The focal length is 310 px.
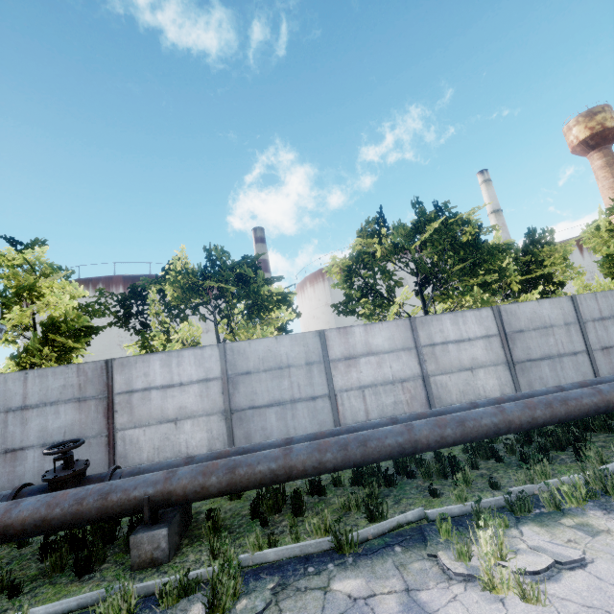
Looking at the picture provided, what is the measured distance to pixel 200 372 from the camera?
839 cm

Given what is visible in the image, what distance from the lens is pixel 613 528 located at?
157 inches

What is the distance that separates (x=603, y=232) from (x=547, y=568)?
1811 centimetres

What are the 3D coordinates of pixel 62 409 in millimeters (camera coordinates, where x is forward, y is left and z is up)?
(7793, 6198, -2594)

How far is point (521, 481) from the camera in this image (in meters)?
5.74

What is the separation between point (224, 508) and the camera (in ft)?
21.8

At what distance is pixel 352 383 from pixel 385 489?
303 centimetres

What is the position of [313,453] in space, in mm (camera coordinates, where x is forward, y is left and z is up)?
(5531, -112, -2636)

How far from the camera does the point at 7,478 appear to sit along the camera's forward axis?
7312mm

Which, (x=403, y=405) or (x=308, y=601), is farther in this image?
(x=403, y=405)

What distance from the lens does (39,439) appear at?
7.57m

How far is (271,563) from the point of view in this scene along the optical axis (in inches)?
174

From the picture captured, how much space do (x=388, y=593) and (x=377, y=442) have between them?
92.7 inches

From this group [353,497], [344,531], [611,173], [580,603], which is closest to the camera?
[580,603]

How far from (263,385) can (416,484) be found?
440cm

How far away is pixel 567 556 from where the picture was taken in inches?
140

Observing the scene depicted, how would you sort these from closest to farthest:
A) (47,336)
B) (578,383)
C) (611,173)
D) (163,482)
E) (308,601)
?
(308,601) < (163,482) < (578,383) < (47,336) < (611,173)

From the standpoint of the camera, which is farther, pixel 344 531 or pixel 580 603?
pixel 344 531

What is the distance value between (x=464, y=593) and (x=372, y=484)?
314 centimetres

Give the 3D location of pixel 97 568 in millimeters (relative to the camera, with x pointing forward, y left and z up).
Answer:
(5043, 3443, -4294)

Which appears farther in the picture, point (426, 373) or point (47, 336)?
point (47, 336)

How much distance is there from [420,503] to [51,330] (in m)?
14.6

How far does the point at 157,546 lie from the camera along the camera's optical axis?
4875 millimetres
